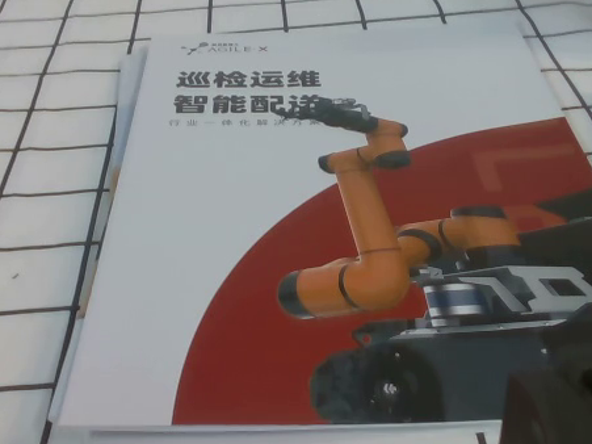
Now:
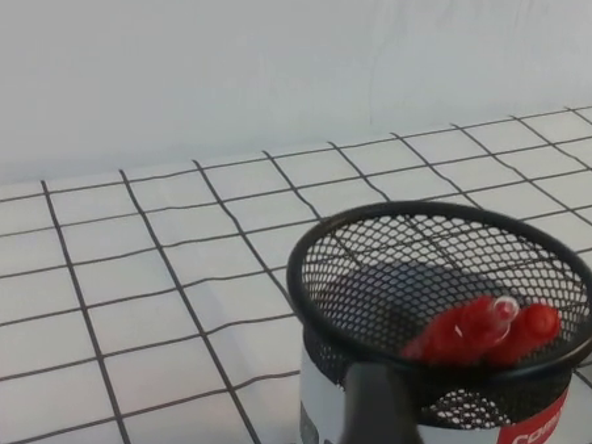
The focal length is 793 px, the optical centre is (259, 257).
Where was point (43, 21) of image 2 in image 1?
out of view
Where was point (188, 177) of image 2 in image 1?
out of view
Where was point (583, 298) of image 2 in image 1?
out of view
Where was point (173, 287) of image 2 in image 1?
out of view
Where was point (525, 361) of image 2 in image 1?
out of view
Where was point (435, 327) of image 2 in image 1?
out of view
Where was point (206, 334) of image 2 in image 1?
out of view
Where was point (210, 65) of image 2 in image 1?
out of view
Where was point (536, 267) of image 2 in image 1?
out of view
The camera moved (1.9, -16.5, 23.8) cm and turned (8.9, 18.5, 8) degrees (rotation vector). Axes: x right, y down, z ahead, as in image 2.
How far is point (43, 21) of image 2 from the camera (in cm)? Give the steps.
In image 1: out of view, so can't triangulate
Depth ≈ 45.6 cm
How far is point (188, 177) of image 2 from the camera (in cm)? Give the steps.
In image 1: out of view, so can't triangulate
Depth ≈ 50.7 cm
